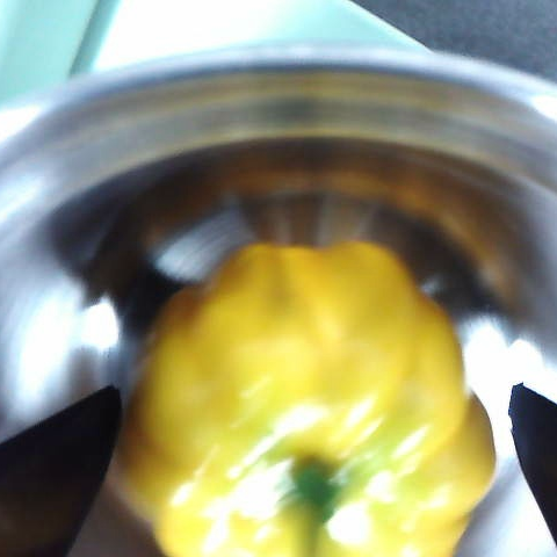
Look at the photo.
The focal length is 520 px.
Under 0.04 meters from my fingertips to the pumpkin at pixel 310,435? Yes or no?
yes
